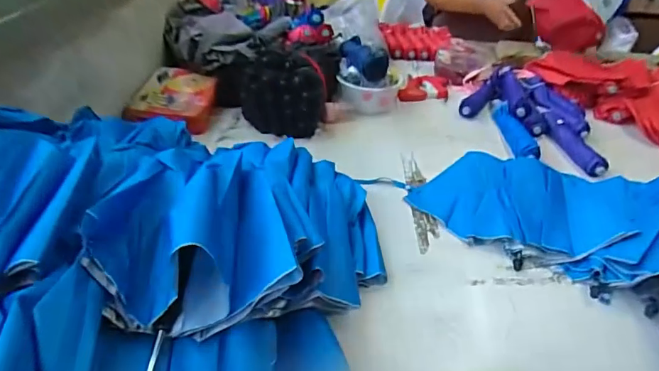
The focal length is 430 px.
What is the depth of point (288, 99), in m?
0.987
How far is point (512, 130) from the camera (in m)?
1.072
